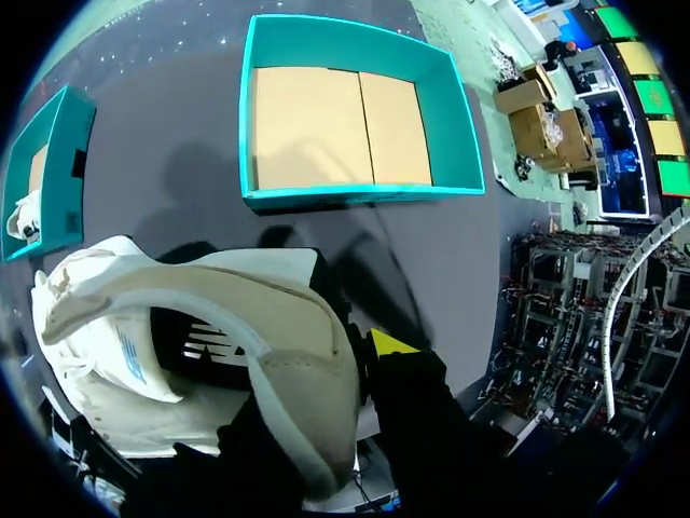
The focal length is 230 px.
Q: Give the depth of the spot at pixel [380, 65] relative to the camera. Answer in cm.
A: Around 35.2 centimetres
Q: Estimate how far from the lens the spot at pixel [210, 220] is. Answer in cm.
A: Around 32.1 centimetres
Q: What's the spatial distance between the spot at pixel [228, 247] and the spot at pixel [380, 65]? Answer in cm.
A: Around 45.2 centimetres
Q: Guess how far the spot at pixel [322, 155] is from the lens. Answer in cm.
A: Around 36.9 centimetres
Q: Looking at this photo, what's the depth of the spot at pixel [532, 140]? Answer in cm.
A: Around 160.0 centimetres
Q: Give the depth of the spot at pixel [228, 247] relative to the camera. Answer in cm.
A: Around 33.5 centimetres
